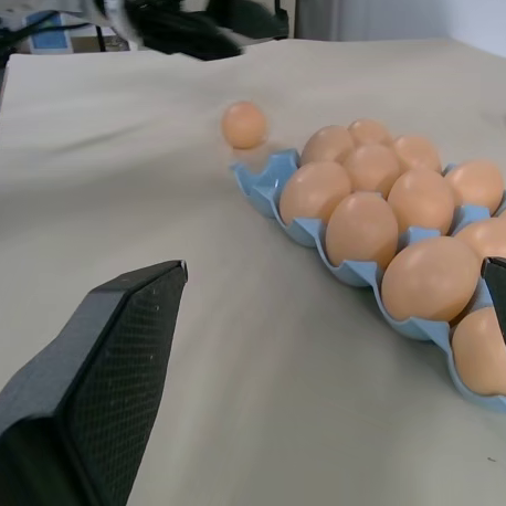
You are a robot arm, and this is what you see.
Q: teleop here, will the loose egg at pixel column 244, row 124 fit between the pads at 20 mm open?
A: No.
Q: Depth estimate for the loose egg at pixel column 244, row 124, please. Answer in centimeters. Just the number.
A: 39.0
